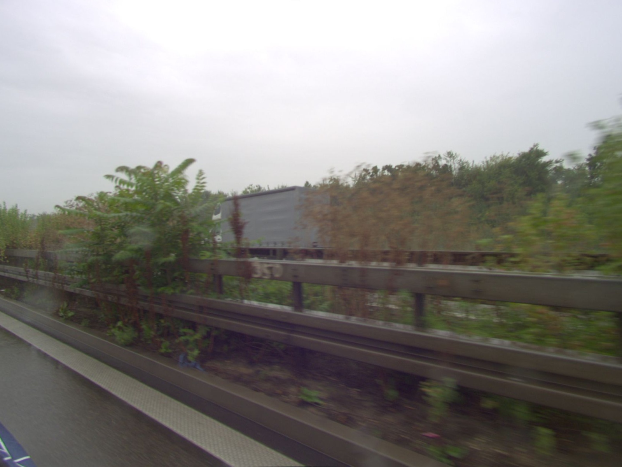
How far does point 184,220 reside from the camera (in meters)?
5.24

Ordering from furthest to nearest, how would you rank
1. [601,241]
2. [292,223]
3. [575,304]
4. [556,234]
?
[292,223] > [556,234] > [601,241] > [575,304]

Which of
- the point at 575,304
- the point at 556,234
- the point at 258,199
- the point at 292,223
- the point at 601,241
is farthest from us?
the point at 258,199

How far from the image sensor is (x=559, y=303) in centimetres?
241

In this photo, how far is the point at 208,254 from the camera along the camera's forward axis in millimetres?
4948

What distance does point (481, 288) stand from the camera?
8.77ft

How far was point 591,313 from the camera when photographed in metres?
2.38

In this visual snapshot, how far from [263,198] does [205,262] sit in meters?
12.4

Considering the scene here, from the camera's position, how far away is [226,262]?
170 inches

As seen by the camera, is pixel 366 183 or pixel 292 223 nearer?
pixel 366 183

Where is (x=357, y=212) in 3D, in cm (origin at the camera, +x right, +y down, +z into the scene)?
(54, -24, 451)

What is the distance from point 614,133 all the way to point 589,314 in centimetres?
107

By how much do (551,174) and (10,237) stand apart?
28501 mm

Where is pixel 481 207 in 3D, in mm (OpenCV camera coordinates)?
(11171, -1657, 25833)

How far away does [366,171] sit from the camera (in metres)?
4.32

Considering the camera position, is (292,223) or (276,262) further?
(292,223)

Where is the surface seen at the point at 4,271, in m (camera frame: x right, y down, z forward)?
(-8.05, 0.96, 9.94)

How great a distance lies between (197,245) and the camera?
15.6 ft

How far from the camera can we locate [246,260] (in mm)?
4099

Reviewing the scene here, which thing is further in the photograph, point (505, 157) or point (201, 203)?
point (505, 157)

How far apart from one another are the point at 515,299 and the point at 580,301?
0.34 m

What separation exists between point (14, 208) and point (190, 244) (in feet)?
33.9

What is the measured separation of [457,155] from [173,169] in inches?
1099
